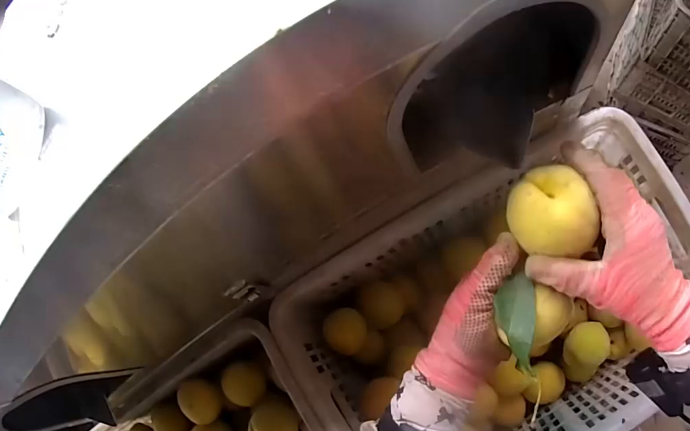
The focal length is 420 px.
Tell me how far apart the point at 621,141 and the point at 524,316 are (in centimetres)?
35.2

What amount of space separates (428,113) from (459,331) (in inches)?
7.92

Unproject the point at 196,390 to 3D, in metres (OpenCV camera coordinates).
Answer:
(-0.242, 0.250, 0.575)

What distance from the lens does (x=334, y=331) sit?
59.2 centimetres

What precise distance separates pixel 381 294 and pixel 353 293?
0.153ft

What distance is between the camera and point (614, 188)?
0.824 feet

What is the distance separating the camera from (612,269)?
24.5 cm

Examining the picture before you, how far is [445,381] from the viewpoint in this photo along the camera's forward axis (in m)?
0.31

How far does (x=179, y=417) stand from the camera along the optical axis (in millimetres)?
610

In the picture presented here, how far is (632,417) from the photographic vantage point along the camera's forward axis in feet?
1.16

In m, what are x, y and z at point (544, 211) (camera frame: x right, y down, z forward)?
(0.136, -0.005, 0.267)

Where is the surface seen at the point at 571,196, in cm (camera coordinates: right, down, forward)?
(15.5, -1.6, 26.1)

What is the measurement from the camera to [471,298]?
30.3 cm

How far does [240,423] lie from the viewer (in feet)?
2.00

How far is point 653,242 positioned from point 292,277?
386mm

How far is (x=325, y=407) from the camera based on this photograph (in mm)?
478
